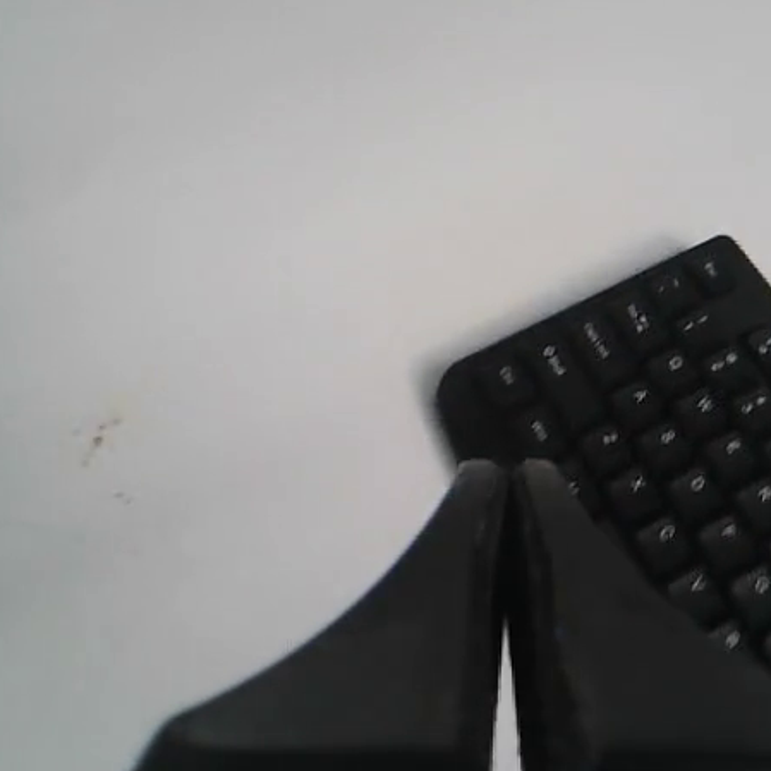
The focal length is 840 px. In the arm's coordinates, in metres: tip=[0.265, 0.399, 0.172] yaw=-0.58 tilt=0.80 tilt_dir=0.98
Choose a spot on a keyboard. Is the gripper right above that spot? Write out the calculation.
Keyboard: at (701, 428)
Where the gripper would land: (481, 667)
Gap right in the image ~ 0.079 m
Gap up in the image ~ 0.080 m
Image right, in the arm's axes = (cos(yaw), sin(yaw)) = (cos(-0.58), sin(-0.58)) = (0.836, -0.548)
Image up, in the arm's axes = (-sin(yaw), cos(yaw)) = (0.548, 0.836)
Move = gap right * image right + gap up * image up = 0.079 * (0.836, -0.548) + 0.080 * (0.548, 0.836) = (0.110, 0.024) m
New position = tip + move = (0.265, 0.399) + (0.110, 0.024) = (0.375, 0.423) m
Distance to move = sqrt(0.110**2 + 0.024**2) = 0.113 m
Lined up (within 0.02 m)? 0.113 >= 0.02, so no
